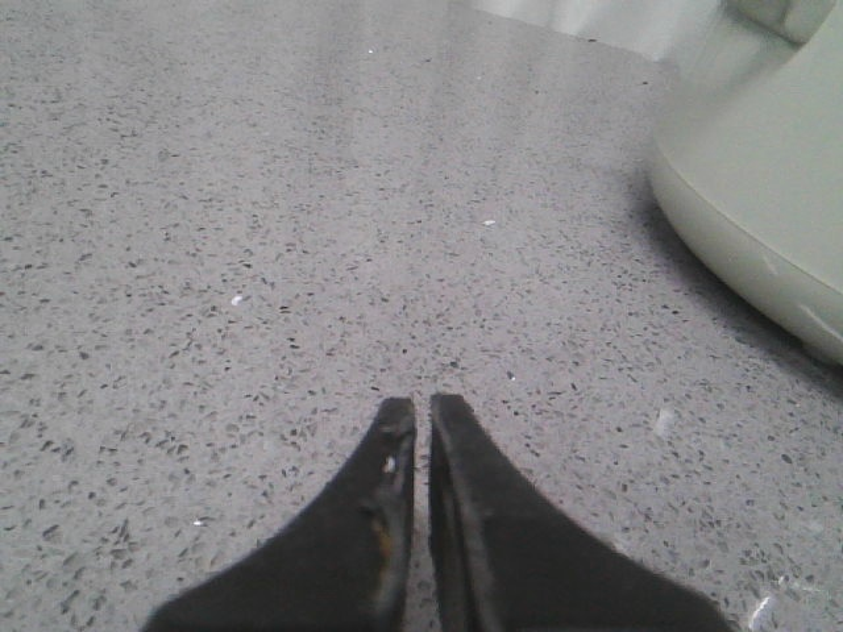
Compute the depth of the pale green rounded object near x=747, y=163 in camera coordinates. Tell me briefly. Looking through the camera, the pale green rounded object near x=747, y=163 is about 231 mm away.
